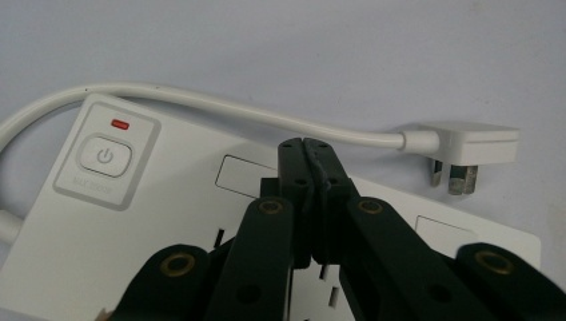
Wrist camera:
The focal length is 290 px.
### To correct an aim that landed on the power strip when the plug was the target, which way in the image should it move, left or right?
right

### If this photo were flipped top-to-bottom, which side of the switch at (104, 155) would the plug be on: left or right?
right

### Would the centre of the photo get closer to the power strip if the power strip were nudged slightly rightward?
yes

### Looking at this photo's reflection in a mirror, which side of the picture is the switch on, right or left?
right

